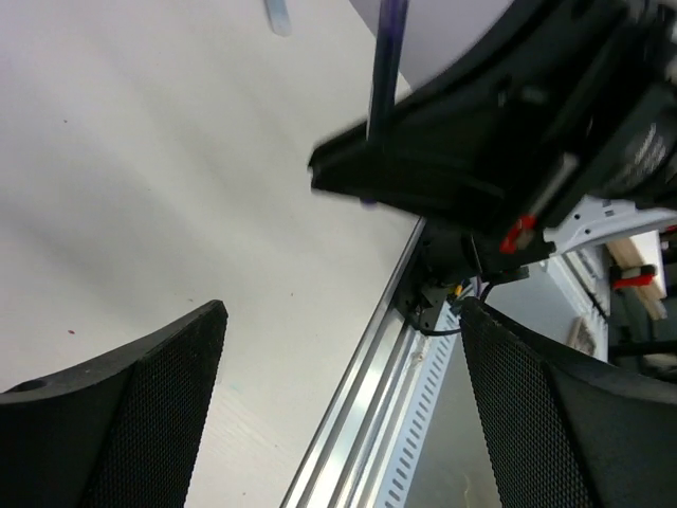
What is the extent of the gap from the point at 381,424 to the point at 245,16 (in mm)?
457

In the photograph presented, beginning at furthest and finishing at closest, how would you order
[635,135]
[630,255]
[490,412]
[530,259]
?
[630,255], [530,259], [635,135], [490,412]

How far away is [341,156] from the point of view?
6.59 inches

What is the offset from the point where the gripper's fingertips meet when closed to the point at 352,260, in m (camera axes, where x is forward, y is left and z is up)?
(0.308, -0.011, 0.013)

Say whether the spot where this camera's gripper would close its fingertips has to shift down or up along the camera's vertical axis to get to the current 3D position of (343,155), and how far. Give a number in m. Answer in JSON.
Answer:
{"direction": "up", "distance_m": 0.059}

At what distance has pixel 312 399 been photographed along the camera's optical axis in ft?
1.237

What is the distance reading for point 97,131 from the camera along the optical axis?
12.23 inches

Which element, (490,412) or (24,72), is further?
(24,72)

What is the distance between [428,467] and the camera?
0.452 meters

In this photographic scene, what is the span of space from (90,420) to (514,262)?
0.415 metres

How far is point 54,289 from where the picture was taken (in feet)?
0.876

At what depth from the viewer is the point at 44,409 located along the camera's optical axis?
2.41 inches

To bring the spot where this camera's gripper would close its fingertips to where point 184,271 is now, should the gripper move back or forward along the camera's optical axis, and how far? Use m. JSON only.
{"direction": "forward", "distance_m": 0.179}

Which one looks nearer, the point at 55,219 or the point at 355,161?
the point at 355,161

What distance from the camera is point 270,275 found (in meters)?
0.381

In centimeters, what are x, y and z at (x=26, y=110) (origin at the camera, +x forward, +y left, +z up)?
(28.3, 21.9, 10.0)

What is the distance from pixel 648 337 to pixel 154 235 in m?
4.590

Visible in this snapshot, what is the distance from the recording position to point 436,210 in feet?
0.603

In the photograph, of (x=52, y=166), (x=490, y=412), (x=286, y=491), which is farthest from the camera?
(x=286, y=491)

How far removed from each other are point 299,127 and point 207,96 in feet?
0.349

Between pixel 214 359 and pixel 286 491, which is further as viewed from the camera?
pixel 286 491

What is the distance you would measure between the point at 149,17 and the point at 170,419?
388mm

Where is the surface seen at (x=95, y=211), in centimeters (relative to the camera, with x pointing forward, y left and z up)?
(29.6, 17.9, 3.2)

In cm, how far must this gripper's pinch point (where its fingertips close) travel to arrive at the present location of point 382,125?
7.2

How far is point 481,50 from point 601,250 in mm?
1050

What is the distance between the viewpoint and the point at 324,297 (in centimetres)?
41.7

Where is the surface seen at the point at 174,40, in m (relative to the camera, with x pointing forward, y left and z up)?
(0.377, 0.156, 0.197)
